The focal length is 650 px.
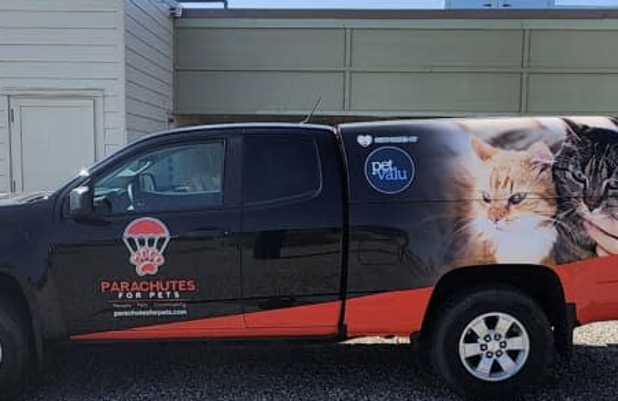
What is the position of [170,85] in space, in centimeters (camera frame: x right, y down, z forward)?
(-221, -183, 1048)

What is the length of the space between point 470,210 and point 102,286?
264 cm

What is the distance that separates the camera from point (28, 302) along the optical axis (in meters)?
4.53

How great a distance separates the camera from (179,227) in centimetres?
456

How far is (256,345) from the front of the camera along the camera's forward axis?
4.73 m

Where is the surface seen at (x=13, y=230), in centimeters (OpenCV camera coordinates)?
(-206, 21, 452)

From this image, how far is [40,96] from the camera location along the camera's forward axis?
8.34 meters

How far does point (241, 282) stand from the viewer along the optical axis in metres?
4.59

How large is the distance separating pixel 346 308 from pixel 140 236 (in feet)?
5.03

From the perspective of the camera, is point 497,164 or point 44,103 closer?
point 497,164

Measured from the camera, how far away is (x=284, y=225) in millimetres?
4600

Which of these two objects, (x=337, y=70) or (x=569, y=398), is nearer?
(x=569, y=398)

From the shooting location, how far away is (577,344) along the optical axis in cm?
631

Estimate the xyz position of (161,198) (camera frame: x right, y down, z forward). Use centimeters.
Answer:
(-105, -1, 465)

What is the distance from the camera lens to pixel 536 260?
15.2 ft

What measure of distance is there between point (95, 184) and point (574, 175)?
11.2 ft

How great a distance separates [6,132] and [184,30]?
11.1 ft

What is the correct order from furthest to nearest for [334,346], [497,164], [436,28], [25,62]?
[436,28]
[25,62]
[334,346]
[497,164]

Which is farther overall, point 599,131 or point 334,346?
point 334,346

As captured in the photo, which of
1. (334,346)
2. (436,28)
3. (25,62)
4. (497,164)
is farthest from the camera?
(436,28)

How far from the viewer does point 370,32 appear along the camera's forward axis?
34.1 ft

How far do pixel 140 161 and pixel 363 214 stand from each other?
1664 mm

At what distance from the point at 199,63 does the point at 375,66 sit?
9.22 ft
